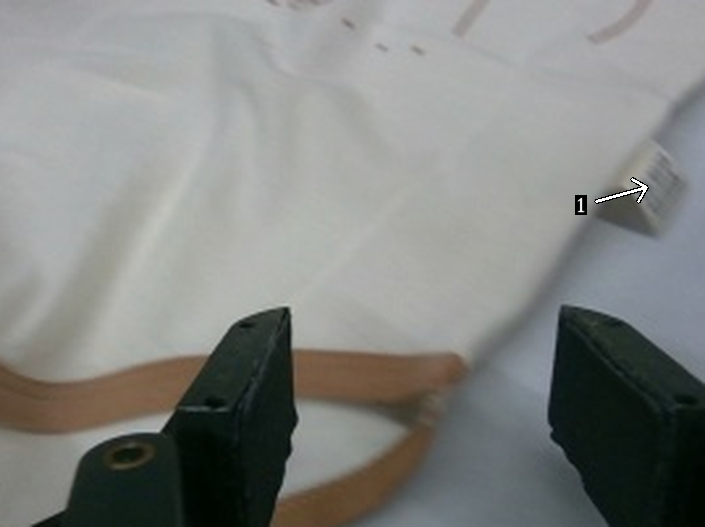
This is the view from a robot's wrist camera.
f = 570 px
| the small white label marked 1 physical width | 16 mm |
